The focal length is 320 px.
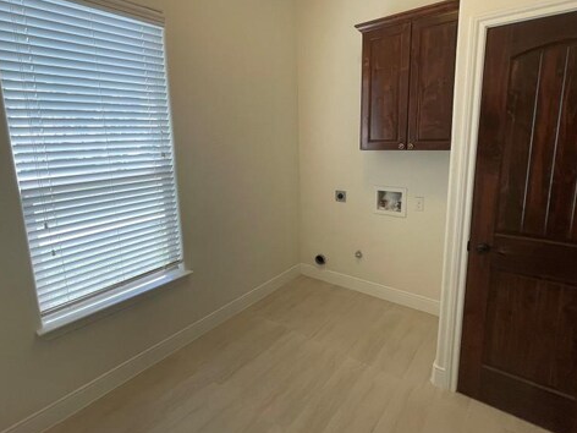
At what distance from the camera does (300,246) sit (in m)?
3.51

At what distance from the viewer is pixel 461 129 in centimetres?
167

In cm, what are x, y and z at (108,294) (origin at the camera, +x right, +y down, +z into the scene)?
(-109, 46, 192)

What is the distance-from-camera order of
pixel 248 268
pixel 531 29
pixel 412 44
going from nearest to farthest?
1. pixel 531 29
2. pixel 412 44
3. pixel 248 268

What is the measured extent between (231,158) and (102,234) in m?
1.08

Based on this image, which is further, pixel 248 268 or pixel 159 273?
pixel 248 268

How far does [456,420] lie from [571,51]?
184 centimetres

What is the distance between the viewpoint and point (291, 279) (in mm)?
3440

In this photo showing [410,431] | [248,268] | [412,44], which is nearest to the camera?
[410,431]

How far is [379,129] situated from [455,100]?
2.66ft

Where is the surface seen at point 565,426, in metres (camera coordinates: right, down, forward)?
(1.33, 1.00, 1.73)

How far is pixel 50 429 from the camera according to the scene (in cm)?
174

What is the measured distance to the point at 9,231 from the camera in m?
1.46

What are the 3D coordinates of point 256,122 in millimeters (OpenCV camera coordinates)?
(-279, -798, 2662)

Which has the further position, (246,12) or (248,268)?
(248,268)

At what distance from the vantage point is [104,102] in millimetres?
1715

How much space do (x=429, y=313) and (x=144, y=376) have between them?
2203mm

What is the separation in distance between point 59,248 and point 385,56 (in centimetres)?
242

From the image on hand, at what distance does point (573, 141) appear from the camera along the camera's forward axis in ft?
4.79

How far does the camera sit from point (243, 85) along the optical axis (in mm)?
2485

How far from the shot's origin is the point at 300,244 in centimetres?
350

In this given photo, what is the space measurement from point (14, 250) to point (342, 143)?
8.07ft

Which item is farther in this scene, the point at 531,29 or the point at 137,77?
the point at 137,77
